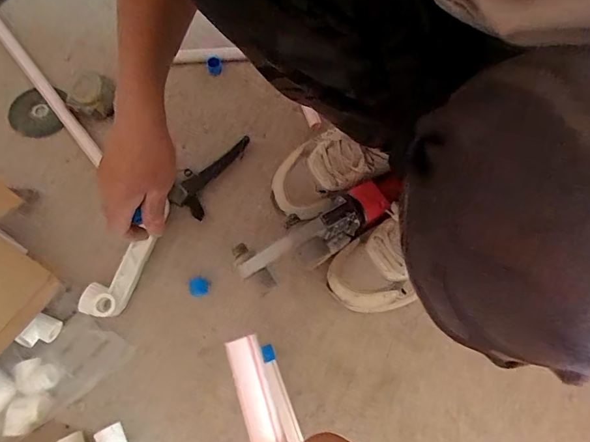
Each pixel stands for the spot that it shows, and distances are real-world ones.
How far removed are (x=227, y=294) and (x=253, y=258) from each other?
11.6 cm

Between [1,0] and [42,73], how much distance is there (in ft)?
0.64

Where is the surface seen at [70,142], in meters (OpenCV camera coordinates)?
(-0.353, -0.123, 0.635)

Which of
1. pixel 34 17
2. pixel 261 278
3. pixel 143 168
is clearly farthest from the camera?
pixel 34 17

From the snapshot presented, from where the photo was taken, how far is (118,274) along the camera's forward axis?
543 millimetres

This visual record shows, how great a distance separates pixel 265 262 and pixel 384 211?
0.18 meters

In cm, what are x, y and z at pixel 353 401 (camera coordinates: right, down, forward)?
(7.7, 23.7, 53.4)

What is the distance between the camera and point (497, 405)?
0.54 m

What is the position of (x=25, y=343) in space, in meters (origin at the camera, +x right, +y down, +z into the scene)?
(-0.336, 0.153, 0.506)

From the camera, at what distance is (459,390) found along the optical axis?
1.798 ft

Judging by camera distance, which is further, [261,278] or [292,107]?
[292,107]

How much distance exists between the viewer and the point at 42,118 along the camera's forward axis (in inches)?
25.65

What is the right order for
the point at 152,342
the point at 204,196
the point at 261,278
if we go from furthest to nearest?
the point at 204,196 → the point at 152,342 → the point at 261,278

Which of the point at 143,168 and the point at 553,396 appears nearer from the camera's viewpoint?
the point at 143,168

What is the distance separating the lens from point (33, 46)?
0.68m

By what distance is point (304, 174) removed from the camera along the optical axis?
1.911ft

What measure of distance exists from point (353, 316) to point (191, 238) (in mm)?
260

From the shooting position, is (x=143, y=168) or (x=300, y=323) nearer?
(x=143, y=168)

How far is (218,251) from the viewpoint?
593 mm

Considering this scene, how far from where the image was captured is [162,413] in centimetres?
52.3

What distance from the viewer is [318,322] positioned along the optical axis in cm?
57.5

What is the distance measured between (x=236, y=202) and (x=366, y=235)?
20.6 cm

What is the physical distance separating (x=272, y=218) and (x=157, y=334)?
0.23 meters
